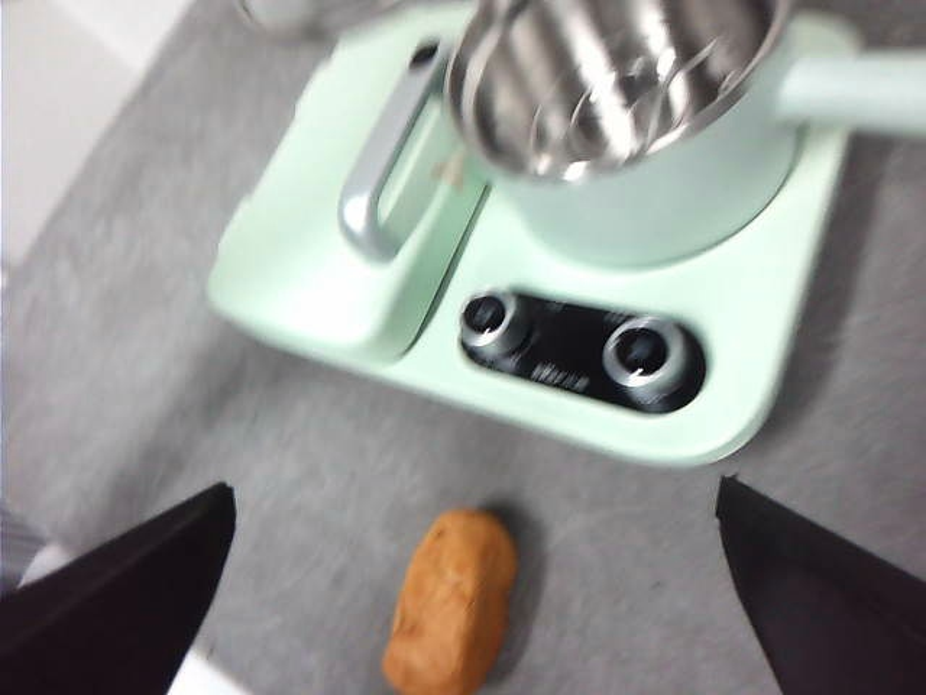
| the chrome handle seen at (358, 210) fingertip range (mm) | 251 |
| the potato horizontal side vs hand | left |
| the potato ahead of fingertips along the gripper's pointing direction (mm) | 141 |
